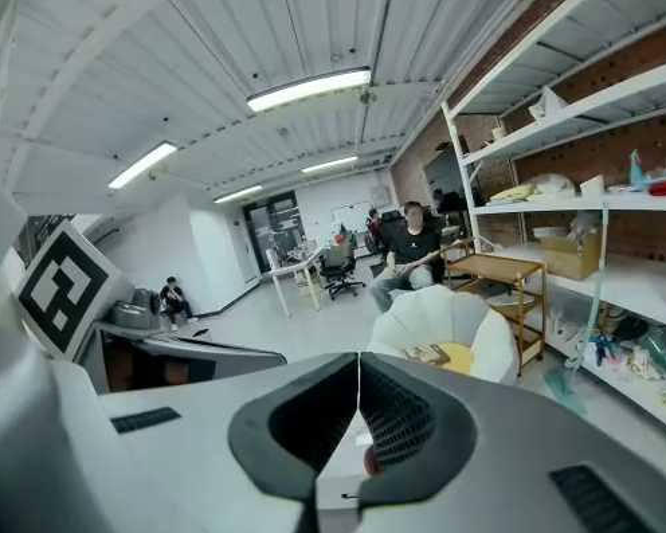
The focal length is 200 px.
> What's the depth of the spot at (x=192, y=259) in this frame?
roughly 411 centimetres
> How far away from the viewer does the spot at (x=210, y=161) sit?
roughly 319 centimetres
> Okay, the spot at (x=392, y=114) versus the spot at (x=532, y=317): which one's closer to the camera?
the spot at (x=532, y=317)
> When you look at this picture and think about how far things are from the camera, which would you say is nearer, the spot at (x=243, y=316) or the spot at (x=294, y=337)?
the spot at (x=294, y=337)
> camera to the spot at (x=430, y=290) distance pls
roughly 125 centimetres
